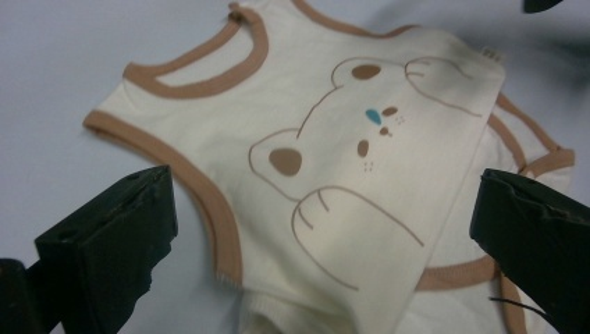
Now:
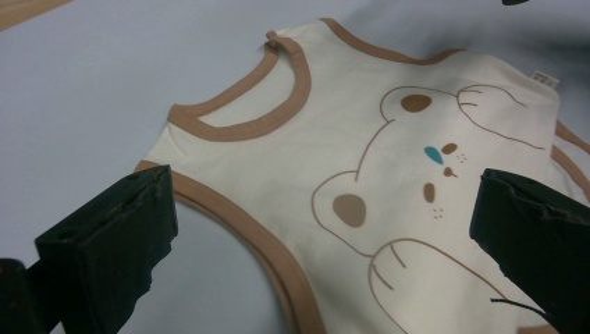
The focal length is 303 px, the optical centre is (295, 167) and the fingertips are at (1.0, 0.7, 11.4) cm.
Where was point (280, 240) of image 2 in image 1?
[214, 183]
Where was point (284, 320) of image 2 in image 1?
[208, 250]
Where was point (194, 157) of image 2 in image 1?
[146, 111]
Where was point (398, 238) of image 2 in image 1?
[327, 186]
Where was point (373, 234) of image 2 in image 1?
[304, 182]
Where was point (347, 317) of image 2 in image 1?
[264, 249]
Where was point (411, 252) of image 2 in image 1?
[336, 198]
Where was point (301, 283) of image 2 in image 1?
[227, 219]
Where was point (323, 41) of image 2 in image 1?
[284, 13]
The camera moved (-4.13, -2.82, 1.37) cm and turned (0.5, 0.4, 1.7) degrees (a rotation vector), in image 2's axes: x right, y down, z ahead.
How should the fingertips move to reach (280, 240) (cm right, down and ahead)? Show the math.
In image 1: (214, 183)
Lens distortion: small
With the camera's turn undone = (214, 183) rotated by (-0.5, -0.4, -1.7) degrees = (212, 188)
Parallax in x = 212 − 280 = -68 px
Pixels from centre = 212 − 295 = -83 px
Depth = (focal length × move right − pixels from centre × move ahead) / parallax = (303 × (-4.13) − (-83) × 1.37) / (-68) = (-1251.39 − (-113.71)) / (-68) = -1137.68 / (-68) = 16.7 cm
Right of the camera = (x − centre x) × depth / focal length = (280 − 295) × 16.7 / 303 = -0.8 cm
Down from the camera = (y − centre y) × depth / focal length = (240 − 167) × 16.7 / 303 = 4.0 cm
From the fingertips = (right, down, depth) − fingertips = (-0.8, 4.0, 16.7) − (1.0, 0.7, 11.4) = (-1.8, 3.3, 5.3) cm
If I closed now, would that point be between the fingertips? no
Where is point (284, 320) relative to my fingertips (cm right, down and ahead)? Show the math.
In image 1: (208, 250)
Lens distortion: small
With the camera's turn undone = (208, 250) rotated by (-0.5, -0.4, -1.7) degrees = (208, 256)
Parallax in x = 208 − 284 = -76 px
Pixels from centre = 208 − 295 = -87 px
Depth = (focal length × move right − pixels from centre × move ahead) / parallax = (303 × (-4.13) − (-87) × 1.37) / (-76) = (-1251.39 − (-119.19)) / (-76) = -1132.2 / (-76) = 14.9 cm
Right of the camera = (x − centre x) × depth / focal length = (284 − 295) × 14.9 / 303 = -0.5 cm
Down from the camera = (y − centre y) × depth / focal length = (320 − 167) × 14.9 / 303 = 7.5 cm
From the fingertips = (right, down, depth) − fingertips = (-0.5, 7.5, 14.9) − (1.0, 0.7, 11.4) = (-1.5, 6.8, 3.5) cm
If I closed now, would that point be between the fingertips? no
